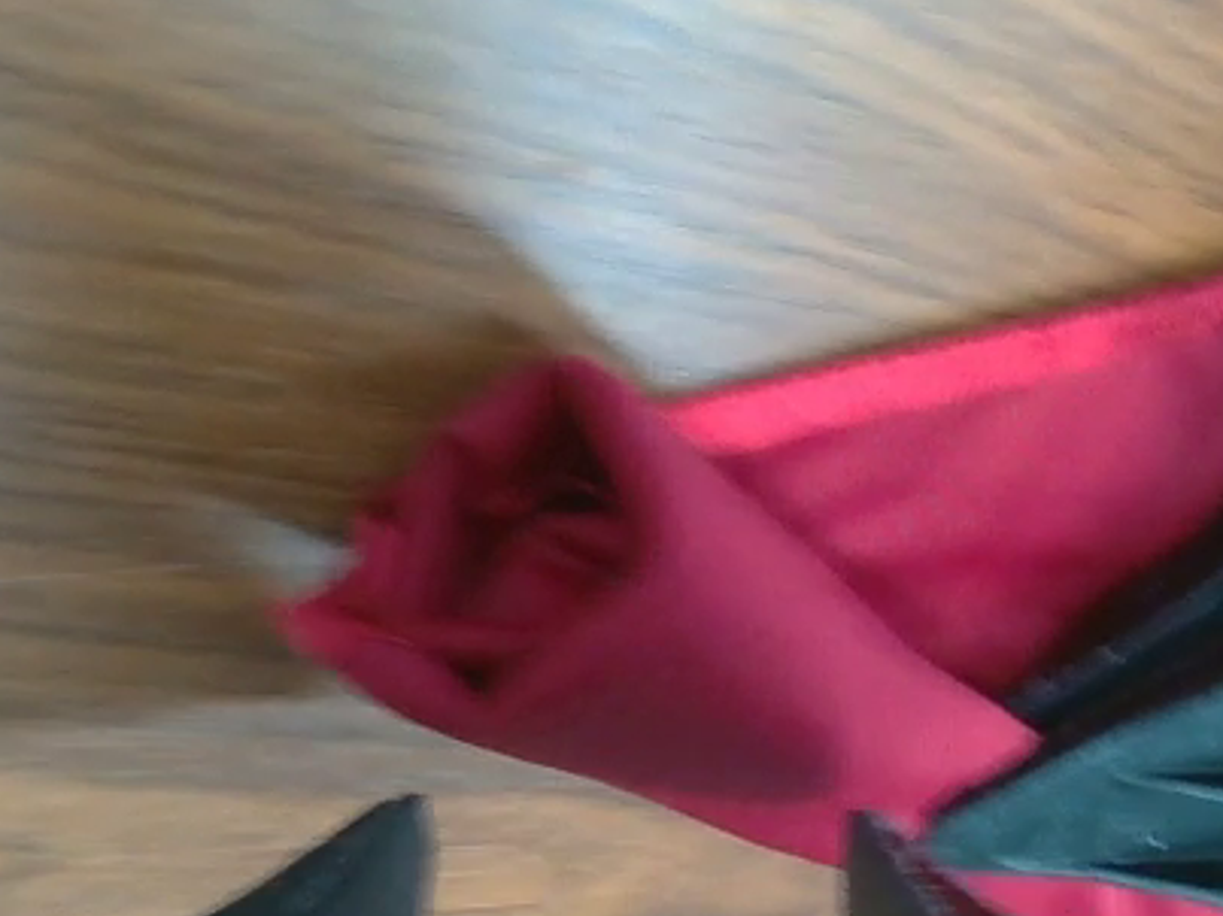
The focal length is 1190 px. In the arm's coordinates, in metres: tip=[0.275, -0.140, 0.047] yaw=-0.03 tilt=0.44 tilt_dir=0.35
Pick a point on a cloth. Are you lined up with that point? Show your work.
Cloth: at (754, 605)
Going straight down, the gripper lands at: (599, 768)
Offset right in the image: about 0.023 m
Offset up in the image: about 0.018 m
Image right, in the arm's axes = (cos(yaw), sin(yaw)) = (cos(-0.03), sin(-0.03)) = (1.000, -0.030)
Image up, in the arm's axes = (-sin(yaw), cos(yaw)) = (0.030, 1.000)
Move = offset right * image right + offset up * image up = 0.023 * (1.000, -0.030) + 0.018 * (0.030, 1.000) = (0.024, 0.017) m
Goal = tip + move = (0.275, -0.140) + (0.024, 0.017) = (0.299, -0.123) m
Distance to move = sqrt(0.024^2 + 0.017^2) = 0.029 m
Lined up (within 0.02 m)? 0.029 >= 0.02, so no
